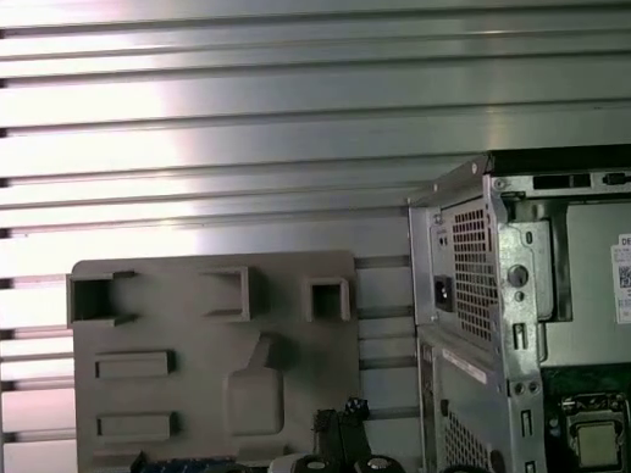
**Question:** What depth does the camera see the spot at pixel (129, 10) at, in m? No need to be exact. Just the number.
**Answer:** 0.38

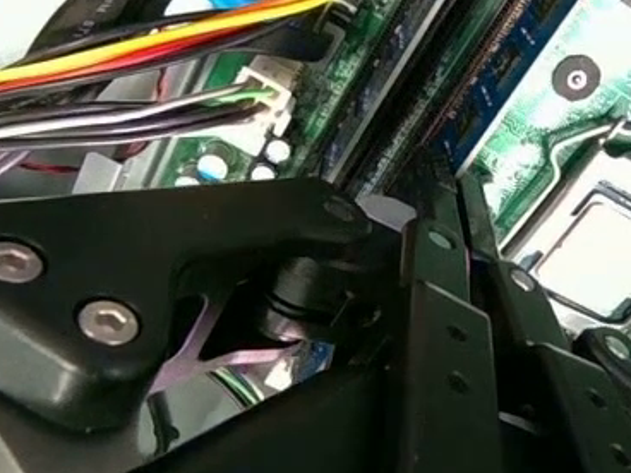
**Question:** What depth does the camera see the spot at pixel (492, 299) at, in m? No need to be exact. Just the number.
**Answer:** 0.12

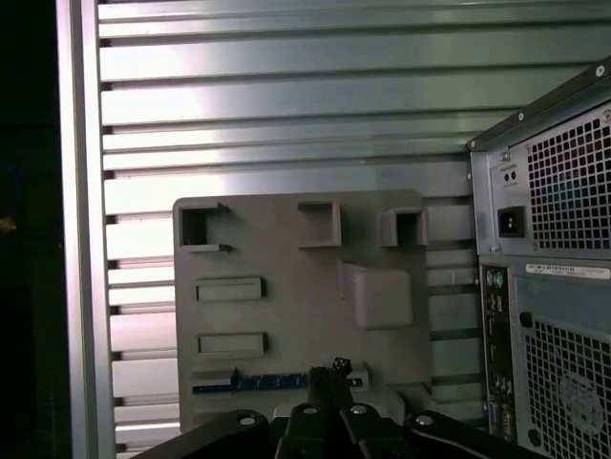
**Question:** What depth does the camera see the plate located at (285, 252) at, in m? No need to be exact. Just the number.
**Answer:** 0.33

